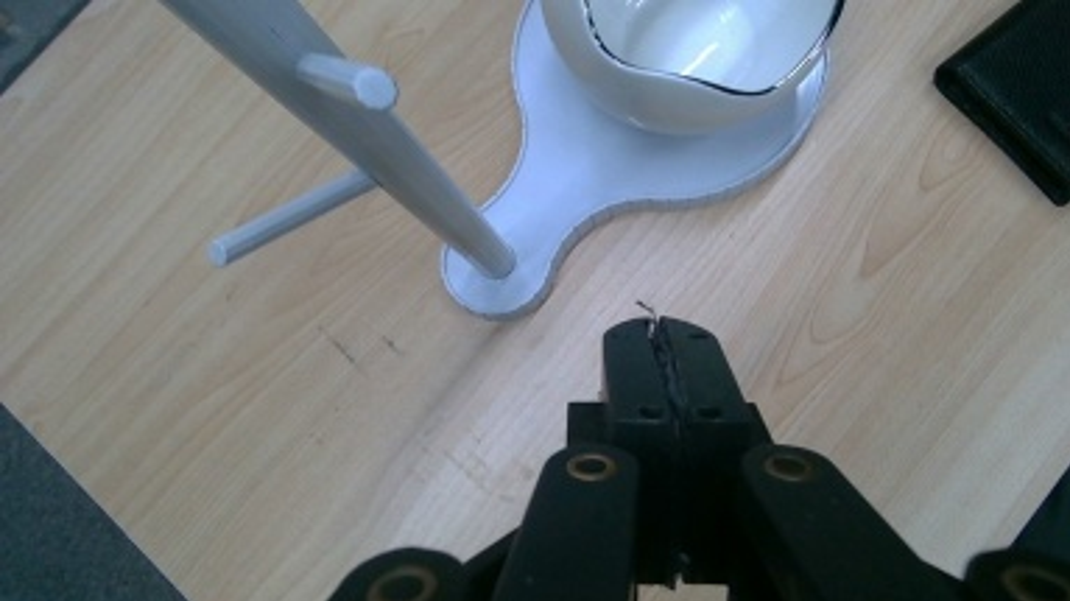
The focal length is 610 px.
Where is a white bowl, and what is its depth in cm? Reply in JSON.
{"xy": [705, 60], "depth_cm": 31.5}
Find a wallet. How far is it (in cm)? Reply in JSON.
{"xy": [1063, 79], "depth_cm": 29.6}
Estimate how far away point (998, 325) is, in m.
0.294
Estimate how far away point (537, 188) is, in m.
0.314
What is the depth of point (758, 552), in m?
0.067
